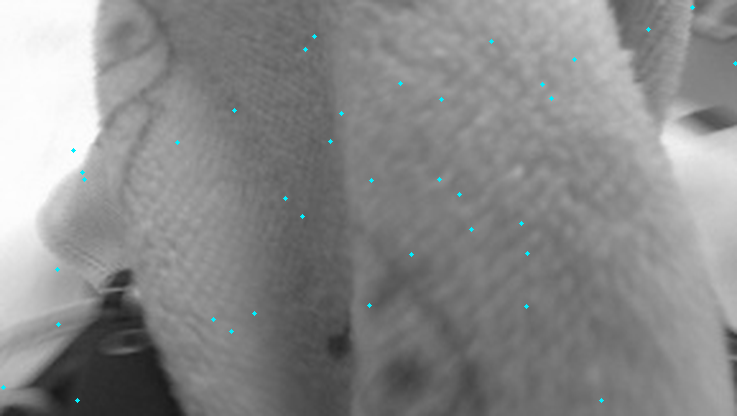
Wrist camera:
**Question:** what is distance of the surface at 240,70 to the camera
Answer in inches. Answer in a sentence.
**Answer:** It's about 2.8 inches away.

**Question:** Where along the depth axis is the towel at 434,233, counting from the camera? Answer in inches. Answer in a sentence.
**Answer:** The camera is 2.2 inches from the towel at 434,233.

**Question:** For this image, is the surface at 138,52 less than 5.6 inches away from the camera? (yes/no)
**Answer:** Yes

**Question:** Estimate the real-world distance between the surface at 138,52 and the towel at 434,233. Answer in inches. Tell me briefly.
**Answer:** Best guess: 1.9 inches.

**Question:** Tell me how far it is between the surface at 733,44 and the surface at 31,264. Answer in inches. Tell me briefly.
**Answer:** 125.5 inches or so.

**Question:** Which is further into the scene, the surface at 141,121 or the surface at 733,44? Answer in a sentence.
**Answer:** It's the surface at 733,44.

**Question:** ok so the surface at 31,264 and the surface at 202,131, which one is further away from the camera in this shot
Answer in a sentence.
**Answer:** That's the surface at 31,264.

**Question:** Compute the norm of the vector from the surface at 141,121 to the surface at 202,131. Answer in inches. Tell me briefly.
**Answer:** 0.3 inches

